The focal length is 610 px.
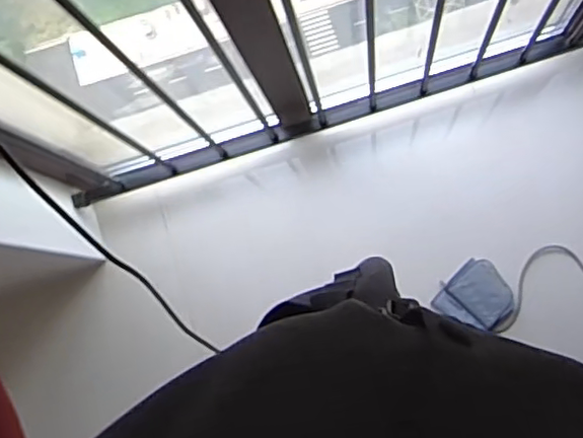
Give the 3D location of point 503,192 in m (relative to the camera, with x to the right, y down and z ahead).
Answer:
(0.575, -0.073, 1.616)

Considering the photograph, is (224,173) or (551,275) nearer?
(551,275)

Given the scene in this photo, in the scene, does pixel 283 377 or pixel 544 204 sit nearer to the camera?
pixel 283 377

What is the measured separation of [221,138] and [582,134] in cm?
88.6

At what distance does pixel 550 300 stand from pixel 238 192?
34.00 inches

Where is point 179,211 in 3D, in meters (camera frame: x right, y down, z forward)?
(-0.283, -0.020, 1.620)

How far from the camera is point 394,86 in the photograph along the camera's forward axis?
4.459ft

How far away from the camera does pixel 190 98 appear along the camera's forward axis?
135.6 cm

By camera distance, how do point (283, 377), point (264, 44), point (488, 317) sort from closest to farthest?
point (283, 377)
point (264, 44)
point (488, 317)

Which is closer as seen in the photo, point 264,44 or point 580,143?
point 264,44

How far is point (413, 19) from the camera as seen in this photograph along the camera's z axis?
1241mm

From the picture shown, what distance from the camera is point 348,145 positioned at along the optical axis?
5.707 feet

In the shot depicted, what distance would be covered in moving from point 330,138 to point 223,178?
0.318 meters

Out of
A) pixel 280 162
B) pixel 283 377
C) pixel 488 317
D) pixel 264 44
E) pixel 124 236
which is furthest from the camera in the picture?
pixel 280 162

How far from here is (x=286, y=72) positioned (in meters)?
1.293

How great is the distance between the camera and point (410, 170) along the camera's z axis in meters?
1.760

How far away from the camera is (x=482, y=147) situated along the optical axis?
1.697 metres

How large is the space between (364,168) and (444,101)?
11.73 inches

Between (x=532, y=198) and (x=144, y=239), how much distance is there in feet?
3.247

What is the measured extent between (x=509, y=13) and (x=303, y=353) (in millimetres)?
1478

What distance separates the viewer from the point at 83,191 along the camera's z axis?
4.831 feet

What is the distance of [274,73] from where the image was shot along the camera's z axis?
132.0 centimetres

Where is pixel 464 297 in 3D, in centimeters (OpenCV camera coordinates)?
(40.3, 18.3, 139.6)
